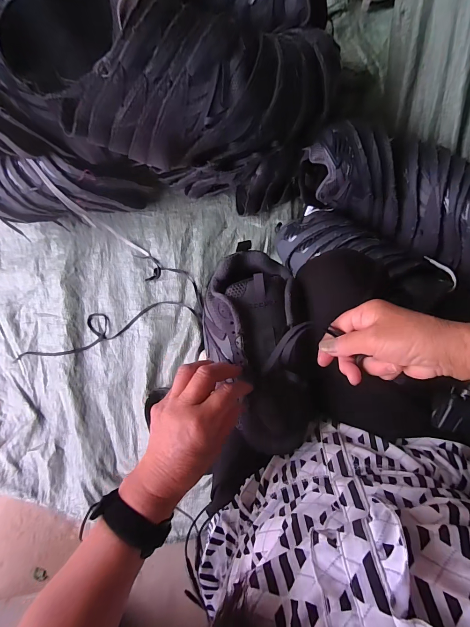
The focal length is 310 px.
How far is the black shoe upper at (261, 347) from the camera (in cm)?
36.2
